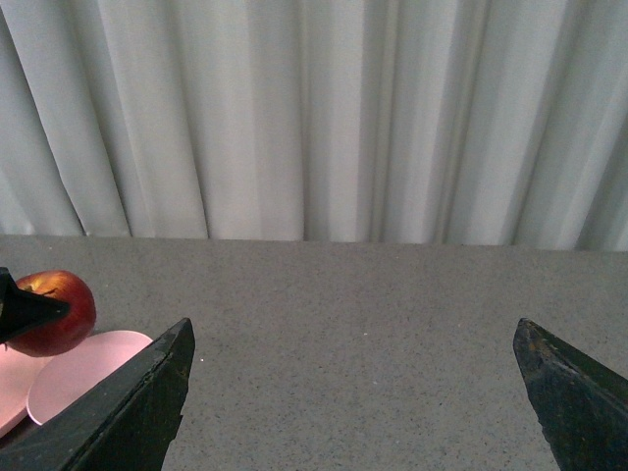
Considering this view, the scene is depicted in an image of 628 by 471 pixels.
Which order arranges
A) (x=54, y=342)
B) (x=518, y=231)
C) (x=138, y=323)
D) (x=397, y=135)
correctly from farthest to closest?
(x=518, y=231), (x=397, y=135), (x=138, y=323), (x=54, y=342)

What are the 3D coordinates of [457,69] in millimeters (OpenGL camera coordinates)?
(209, 249, -565)

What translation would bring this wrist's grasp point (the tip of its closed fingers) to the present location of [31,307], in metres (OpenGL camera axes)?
(-0.236, -0.032, -0.212)

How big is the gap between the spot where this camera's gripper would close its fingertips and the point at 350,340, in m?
0.41

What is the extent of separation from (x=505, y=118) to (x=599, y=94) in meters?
0.13

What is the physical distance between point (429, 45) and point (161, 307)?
0.53 m

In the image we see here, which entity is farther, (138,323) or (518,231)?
(518,231)

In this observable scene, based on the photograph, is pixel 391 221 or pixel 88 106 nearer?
pixel 88 106

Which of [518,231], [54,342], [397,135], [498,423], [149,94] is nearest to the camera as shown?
[54,342]

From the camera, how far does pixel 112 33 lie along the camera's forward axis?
517mm

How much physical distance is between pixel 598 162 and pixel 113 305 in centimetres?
76.3

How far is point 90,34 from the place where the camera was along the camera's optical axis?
1.809 ft

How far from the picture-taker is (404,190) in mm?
683

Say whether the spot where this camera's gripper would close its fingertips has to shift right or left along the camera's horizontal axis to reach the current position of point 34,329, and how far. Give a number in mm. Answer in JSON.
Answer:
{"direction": "left", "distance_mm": 237}

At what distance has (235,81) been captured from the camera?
1.871 ft

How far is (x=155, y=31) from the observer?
527 millimetres

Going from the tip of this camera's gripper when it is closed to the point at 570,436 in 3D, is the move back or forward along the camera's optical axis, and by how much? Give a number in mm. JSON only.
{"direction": "back", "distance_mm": 20}

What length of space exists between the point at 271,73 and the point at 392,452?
0.50 metres

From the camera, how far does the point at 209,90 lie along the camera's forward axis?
587 millimetres

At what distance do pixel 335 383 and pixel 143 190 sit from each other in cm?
45.2

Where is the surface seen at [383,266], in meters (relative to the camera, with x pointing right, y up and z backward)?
(0.111, -0.042, -0.633)

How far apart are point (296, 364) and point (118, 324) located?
0.834 feet

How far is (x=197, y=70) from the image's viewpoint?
57.5cm

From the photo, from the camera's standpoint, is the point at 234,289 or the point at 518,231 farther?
the point at 518,231

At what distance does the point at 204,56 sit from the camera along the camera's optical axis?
22.12 inches

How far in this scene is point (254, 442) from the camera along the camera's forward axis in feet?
1.24

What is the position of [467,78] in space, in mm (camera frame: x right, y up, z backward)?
(235, 248, -596)
